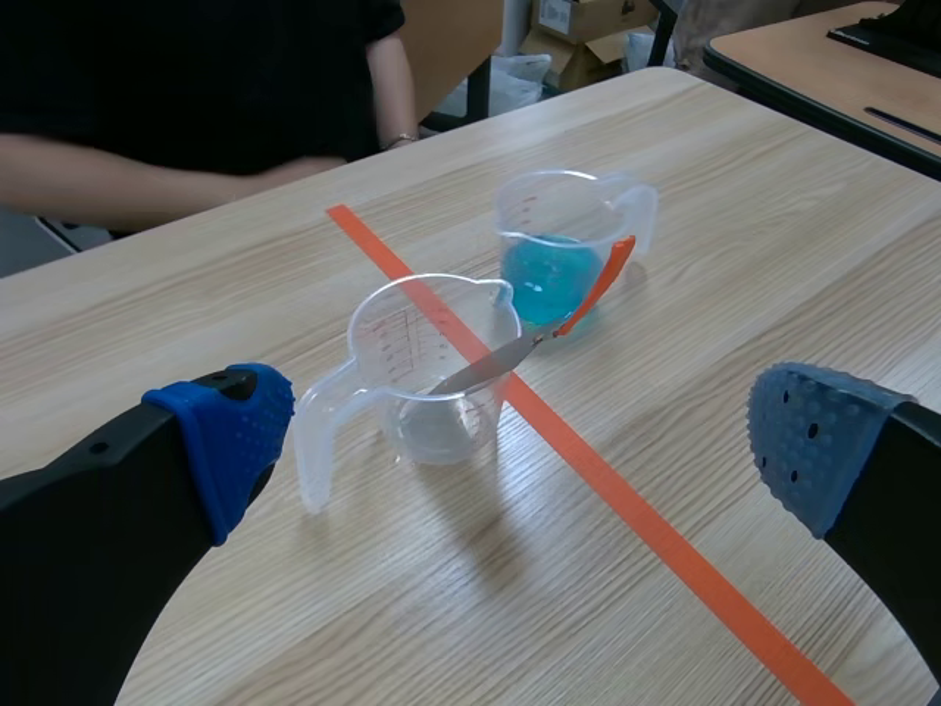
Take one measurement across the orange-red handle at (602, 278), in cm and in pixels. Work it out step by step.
Real size ≈ 8.4 cm
Opposite edges: (565, 334), (632, 235)
Size in the image = √((632 - 565)² + (334 - 235)²) = 120 px
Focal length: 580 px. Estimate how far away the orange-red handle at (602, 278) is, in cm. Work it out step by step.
Distance = focal length · real size / size in the image = 580 · 8.4 / 120 = 40.6 cm
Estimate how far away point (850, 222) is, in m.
0.538
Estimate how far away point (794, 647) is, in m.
0.291
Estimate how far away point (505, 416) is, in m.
0.380
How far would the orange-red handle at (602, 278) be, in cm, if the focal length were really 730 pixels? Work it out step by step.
Distance = focal length · real size / size in the image = 730 · 8.4 / 120 = 51.1 cm
